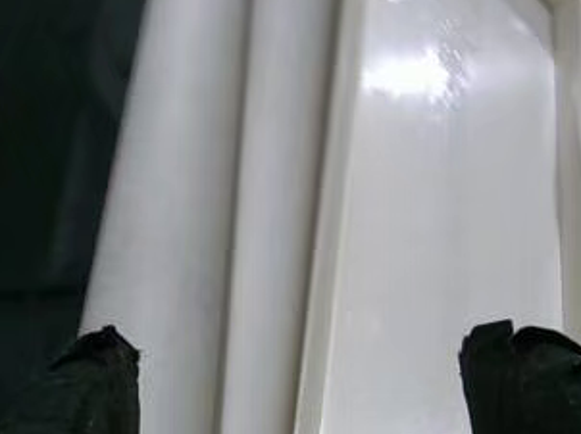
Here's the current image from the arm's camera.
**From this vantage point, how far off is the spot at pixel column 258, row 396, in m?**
0.188

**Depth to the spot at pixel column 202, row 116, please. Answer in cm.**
21.8

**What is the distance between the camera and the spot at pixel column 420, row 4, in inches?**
10.7

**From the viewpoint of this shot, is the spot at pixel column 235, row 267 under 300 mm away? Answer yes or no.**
Yes

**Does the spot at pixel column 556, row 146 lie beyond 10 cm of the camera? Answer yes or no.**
Yes

